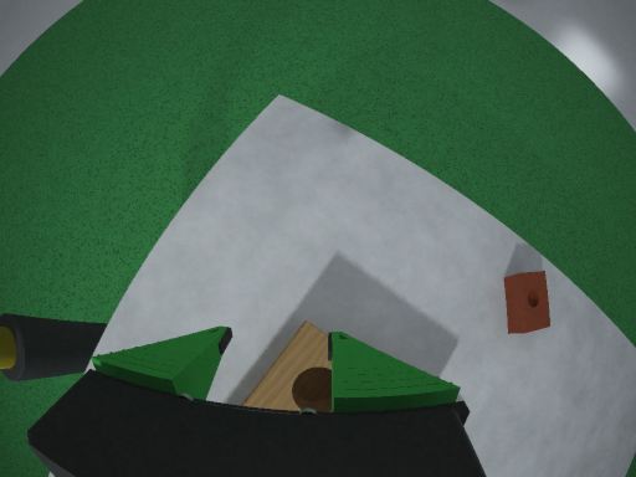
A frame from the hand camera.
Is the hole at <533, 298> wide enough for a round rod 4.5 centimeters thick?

no

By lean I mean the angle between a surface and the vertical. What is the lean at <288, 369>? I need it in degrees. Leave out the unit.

90

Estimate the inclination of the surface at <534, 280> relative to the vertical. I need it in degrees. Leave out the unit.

90

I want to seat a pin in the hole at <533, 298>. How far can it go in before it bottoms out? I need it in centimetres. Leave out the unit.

0.7

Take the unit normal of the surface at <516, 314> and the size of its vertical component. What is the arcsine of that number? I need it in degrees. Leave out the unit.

0

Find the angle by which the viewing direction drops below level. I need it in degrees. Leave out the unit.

72

